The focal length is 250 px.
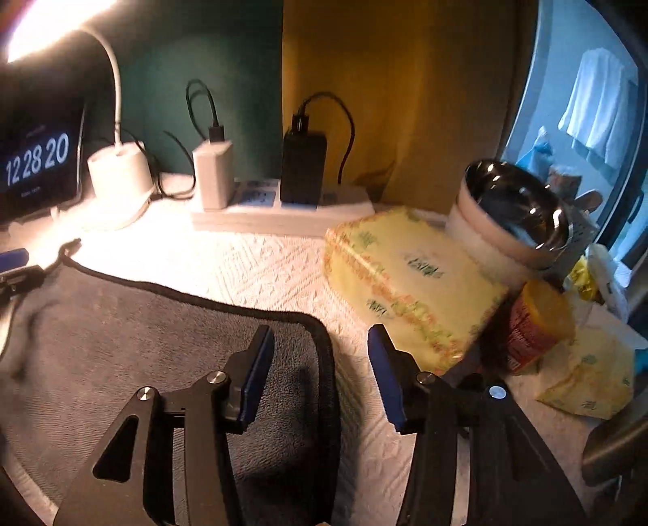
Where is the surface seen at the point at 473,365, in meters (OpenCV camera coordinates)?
(0.115, 0.076, 0.152)

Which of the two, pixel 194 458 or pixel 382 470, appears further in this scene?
pixel 382 470

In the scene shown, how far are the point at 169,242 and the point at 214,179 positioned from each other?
7.6 centimetres

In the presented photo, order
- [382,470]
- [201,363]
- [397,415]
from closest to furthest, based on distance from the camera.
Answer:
[397,415] < [382,470] < [201,363]

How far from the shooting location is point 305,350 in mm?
147

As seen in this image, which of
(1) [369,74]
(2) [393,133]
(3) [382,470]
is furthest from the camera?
(2) [393,133]

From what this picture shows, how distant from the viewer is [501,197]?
0.586 ft

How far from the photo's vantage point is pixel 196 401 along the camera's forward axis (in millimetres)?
62

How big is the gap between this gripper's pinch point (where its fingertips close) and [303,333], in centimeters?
3.1

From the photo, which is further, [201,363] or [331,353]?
[331,353]

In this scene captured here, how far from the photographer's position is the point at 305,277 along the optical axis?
0.202 metres

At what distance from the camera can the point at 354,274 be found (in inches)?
6.42

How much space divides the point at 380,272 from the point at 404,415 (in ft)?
0.312

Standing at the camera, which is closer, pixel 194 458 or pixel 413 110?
pixel 194 458

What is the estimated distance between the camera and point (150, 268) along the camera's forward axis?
0.183 m

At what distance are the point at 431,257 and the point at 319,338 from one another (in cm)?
9.4

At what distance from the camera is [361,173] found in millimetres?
270

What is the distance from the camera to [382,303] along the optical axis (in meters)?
0.149

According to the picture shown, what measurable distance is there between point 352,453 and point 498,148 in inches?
12.62

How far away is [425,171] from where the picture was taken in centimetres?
23.8

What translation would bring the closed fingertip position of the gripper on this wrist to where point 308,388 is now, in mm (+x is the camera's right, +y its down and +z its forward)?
(-9, 34, 1)

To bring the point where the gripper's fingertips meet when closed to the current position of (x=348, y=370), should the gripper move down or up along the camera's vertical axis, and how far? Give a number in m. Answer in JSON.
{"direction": "down", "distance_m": 0.031}

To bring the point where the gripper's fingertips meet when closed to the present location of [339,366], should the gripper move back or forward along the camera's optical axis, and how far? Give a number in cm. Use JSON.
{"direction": "forward", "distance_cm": 2.1}

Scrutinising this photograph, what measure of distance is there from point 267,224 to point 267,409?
0.536ft

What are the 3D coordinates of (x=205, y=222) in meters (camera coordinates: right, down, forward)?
(-0.113, -0.041, 0.222)

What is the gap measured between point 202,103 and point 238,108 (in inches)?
1.71

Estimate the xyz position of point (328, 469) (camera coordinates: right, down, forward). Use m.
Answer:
(0.004, 0.107, 0.098)
